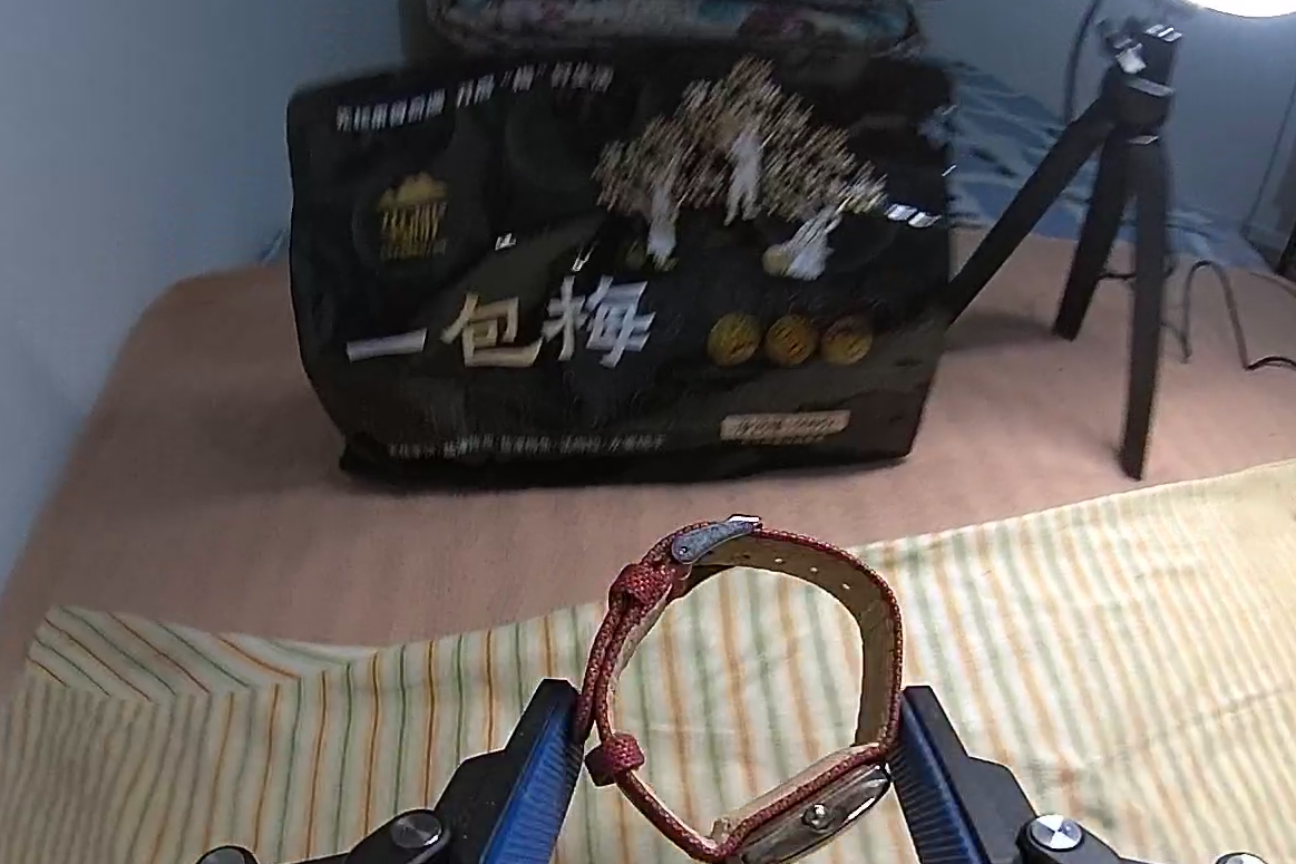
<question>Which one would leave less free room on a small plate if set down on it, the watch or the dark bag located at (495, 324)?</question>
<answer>The dark bag.</answer>
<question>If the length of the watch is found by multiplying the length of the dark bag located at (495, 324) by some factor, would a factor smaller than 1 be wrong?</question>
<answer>No.</answer>
